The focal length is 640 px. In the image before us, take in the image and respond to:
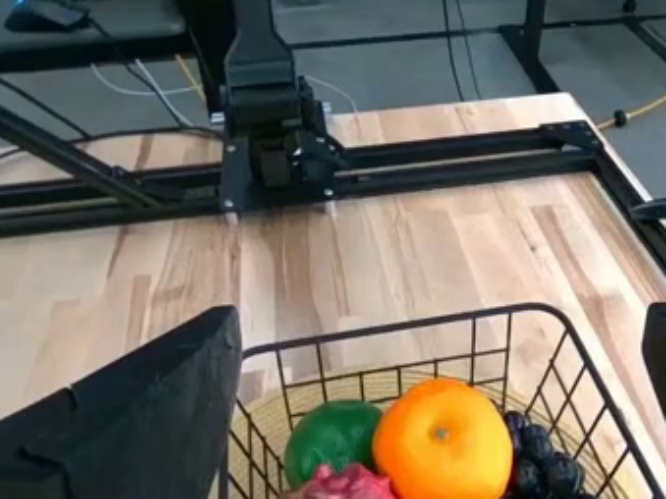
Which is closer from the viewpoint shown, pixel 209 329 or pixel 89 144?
pixel 209 329

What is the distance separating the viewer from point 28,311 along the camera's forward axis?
2.065 ft

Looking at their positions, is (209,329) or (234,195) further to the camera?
(234,195)

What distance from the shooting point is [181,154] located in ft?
2.63

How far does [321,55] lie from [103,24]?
2.14 meters

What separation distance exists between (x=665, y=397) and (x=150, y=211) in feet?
2.19

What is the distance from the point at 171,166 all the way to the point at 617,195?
52.2cm

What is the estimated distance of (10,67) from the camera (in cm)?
96.3

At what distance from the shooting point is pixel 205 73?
1.00 meters

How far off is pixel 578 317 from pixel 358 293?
0.675ft

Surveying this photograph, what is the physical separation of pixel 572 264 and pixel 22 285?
1.794 ft

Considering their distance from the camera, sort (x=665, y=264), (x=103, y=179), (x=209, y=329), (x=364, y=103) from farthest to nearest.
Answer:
(x=364, y=103)
(x=103, y=179)
(x=665, y=264)
(x=209, y=329)

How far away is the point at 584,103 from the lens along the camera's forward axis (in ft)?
8.31

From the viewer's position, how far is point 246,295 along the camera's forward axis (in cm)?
62.4

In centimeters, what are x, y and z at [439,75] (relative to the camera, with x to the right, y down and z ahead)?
(48.6, -79.1, 282.4)

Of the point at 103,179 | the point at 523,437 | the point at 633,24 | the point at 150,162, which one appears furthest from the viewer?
the point at 633,24

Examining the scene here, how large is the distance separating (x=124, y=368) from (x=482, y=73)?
2934 mm

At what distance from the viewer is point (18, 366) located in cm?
58.2

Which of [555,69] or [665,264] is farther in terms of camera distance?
[555,69]

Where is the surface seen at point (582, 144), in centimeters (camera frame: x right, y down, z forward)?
(30.4, -12.8, 74.4)

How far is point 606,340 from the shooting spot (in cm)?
54.4

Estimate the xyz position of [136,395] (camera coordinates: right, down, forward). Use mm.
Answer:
(-22, 16, 74)

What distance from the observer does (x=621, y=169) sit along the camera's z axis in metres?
0.70
